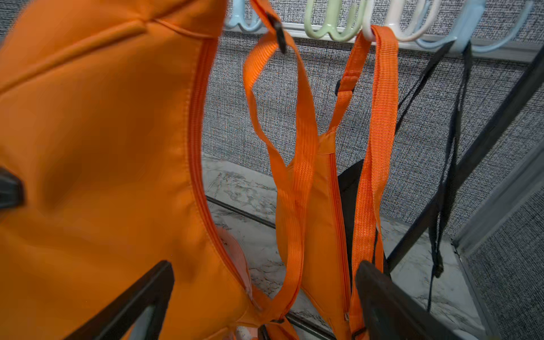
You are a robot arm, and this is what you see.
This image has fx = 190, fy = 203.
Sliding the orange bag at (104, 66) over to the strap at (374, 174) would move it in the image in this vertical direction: down.
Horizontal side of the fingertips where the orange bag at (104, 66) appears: left
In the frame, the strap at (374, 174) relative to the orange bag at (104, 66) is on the right.
